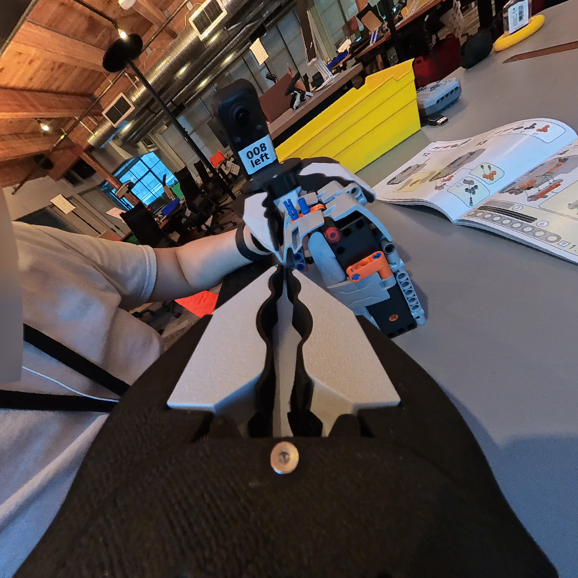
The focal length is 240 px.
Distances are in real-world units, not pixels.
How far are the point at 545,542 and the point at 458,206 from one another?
234 millimetres

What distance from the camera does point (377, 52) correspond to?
3.426 meters

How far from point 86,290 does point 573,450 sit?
443 mm

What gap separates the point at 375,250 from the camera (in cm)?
14.7

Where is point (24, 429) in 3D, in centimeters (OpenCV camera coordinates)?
(-22.2, 11.8, 20.3)

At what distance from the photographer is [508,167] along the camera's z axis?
0.744 feet

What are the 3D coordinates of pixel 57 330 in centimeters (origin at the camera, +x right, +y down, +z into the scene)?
(-25.4, 4.5, 26.6)

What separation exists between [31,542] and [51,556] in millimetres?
248

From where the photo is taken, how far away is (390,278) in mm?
152

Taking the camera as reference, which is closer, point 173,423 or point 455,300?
point 173,423

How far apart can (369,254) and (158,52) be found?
7043mm

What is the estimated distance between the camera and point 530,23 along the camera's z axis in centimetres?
43.4

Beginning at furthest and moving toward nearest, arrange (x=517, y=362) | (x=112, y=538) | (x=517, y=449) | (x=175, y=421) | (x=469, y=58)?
(x=469, y=58), (x=517, y=362), (x=517, y=449), (x=175, y=421), (x=112, y=538)

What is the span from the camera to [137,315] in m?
2.920

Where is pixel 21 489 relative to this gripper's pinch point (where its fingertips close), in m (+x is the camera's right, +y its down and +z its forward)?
(-0.202, 0.165, 0.031)

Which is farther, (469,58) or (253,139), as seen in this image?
(469,58)

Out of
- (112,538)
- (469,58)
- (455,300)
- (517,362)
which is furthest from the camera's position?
(469,58)

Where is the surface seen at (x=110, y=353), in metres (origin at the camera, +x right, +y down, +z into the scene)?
(-0.222, 0.080, 0.300)

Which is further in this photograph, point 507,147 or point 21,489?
point 507,147

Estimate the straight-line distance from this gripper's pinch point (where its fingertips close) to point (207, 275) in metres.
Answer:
0.315

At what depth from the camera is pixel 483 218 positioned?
0.206 meters

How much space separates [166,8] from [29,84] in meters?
2.703

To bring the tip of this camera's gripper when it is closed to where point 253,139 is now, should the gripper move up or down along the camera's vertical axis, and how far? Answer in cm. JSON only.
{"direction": "up", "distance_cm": 14.6}

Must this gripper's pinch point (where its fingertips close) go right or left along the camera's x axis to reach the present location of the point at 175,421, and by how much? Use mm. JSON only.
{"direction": "left", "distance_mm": 27}

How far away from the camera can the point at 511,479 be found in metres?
0.109

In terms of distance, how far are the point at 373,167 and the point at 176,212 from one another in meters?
3.555

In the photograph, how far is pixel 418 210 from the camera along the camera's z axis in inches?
11.03
